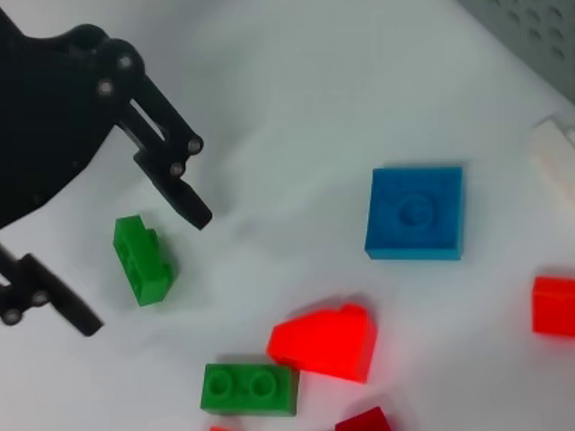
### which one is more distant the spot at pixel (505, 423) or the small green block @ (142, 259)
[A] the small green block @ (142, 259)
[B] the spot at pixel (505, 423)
A

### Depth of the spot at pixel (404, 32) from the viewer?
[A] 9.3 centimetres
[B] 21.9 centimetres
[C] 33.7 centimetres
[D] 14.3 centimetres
C

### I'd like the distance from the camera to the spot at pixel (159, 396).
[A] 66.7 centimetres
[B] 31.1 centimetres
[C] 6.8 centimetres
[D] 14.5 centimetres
B

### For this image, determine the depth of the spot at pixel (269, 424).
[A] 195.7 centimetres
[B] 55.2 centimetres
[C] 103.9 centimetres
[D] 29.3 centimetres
D

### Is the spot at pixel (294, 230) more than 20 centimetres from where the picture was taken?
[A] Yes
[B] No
A

